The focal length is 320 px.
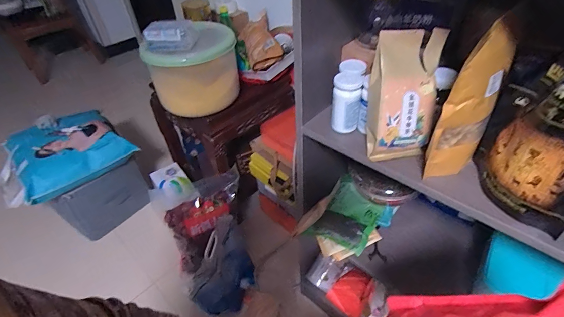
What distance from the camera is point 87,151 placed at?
3.883ft

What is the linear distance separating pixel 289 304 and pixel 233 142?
60.2cm

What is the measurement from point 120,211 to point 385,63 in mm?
1264

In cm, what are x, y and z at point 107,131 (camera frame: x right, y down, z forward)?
(-66.8, -10.3, 121.4)

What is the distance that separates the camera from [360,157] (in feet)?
2.11

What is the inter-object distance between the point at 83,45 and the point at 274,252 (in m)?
2.21

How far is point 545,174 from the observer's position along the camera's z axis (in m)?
0.39

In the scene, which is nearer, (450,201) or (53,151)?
(450,201)

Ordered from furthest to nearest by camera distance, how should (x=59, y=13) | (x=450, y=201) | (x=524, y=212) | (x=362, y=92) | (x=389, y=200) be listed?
(x=59, y=13), (x=389, y=200), (x=362, y=92), (x=450, y=201), (x=524, y=212)

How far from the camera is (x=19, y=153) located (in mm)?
1215

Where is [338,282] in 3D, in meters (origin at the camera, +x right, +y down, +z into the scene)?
(0.184, 0.404, 1.032)

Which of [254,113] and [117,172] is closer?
[254,113]

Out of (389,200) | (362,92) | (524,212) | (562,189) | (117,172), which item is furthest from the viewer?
(117,172)

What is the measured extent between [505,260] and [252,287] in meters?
0.78

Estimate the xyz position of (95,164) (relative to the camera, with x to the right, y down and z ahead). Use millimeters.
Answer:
(-693, 21, 1178)

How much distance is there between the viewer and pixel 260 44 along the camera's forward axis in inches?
43.46

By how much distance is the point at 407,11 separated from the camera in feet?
1.92

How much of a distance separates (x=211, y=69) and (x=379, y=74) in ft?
2.64

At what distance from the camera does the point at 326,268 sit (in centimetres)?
99.8

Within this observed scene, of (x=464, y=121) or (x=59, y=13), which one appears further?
(x=59, y=13)

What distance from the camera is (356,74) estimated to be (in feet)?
1.85

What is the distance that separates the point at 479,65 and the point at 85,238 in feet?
4.81

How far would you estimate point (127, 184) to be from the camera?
1322 millimetres
